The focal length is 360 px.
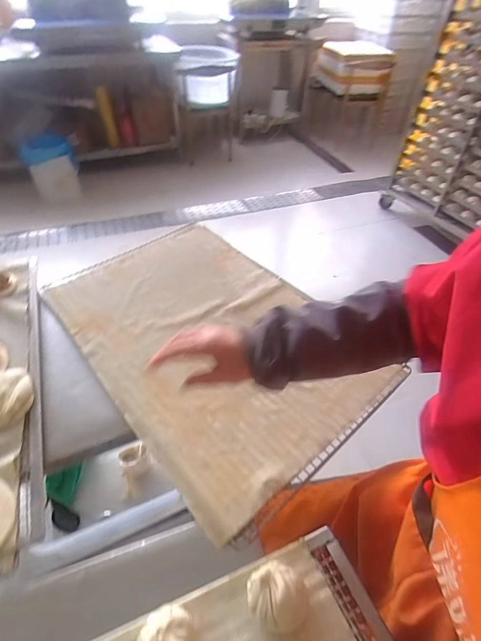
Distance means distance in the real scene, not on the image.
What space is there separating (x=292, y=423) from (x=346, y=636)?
23.9 centimetres

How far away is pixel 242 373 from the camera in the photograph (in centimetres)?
44.7

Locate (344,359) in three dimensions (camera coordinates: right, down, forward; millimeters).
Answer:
(127, 47, 438)

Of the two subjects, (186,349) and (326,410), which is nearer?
(186,349)

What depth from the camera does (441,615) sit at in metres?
0.346

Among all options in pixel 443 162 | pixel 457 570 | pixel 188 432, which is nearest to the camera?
pixel 457 570

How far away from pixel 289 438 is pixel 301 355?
15.1 centimetres

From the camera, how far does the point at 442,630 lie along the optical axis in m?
0.341

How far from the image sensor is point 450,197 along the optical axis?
2.045 meters

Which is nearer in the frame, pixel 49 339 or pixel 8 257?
pixel 49 339

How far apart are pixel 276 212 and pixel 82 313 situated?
2.114 m

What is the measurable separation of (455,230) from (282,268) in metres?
1.052

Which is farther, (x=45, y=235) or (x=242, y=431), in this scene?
(x=45, y=235)

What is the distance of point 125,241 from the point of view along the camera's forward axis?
7.760ft

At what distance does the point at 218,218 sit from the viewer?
2.572m

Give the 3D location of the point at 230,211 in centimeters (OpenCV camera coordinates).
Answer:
(-7.2, -78.9, 259.6)

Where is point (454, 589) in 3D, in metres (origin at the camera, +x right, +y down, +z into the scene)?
(0.168, 0.211, 0.281)

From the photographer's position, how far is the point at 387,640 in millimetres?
340

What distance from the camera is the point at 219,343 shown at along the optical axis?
442mm

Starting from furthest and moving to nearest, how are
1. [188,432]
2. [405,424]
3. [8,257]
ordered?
[8,257] → [405,424] → [188,432]

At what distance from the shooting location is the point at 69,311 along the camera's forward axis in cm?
67.7

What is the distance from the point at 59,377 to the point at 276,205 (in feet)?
7.522

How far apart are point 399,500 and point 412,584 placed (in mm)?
107
